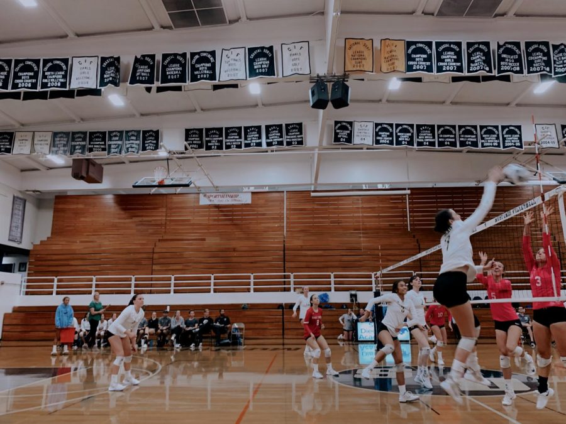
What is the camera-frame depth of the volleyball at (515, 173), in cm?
440.2
